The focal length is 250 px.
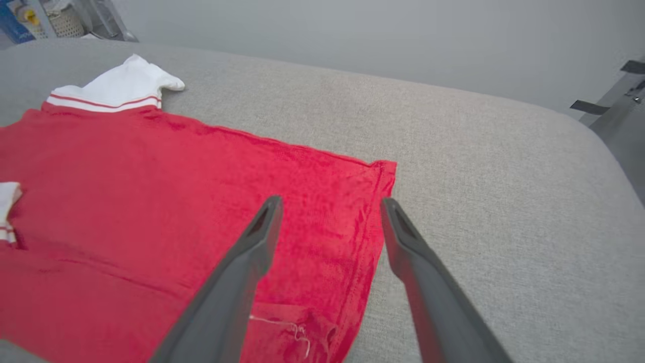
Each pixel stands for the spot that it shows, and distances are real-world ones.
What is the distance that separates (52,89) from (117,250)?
29.5 cm

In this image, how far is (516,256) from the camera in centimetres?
19.9

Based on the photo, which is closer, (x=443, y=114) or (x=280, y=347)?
(x=280, y=347)

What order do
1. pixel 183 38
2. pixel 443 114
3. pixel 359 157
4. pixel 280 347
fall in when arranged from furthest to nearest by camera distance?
pixel 183 38
pixel 443 114
pixel 359 157
pixel 280 347

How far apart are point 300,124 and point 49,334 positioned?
10.16 inches

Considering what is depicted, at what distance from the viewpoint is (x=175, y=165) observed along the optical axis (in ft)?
0.755

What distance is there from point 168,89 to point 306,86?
0.175m

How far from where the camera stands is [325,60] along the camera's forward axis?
49.8 cm

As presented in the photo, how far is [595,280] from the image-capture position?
0.190m

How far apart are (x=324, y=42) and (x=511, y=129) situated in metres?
0.352

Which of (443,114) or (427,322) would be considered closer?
(427,322)

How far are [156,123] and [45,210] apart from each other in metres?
0.120

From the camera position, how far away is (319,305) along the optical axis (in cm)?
17.1

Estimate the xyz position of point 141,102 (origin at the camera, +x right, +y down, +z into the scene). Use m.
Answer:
(-0.200, -0.087, 0.271)

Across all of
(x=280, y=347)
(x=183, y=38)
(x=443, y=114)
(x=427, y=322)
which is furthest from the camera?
(x=183, y=38)

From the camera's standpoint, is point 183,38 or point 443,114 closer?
point 443,114

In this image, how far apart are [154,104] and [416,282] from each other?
12.31 inches

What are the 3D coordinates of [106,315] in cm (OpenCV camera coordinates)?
(-14.5, 9.1, 16.0)

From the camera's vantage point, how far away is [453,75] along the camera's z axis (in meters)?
0.467

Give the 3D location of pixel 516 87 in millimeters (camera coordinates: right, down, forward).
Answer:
(371, -177, 460)

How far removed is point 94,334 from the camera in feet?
0.505

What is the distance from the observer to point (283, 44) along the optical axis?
496 millimetres

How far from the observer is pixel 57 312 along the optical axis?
15.9 cm
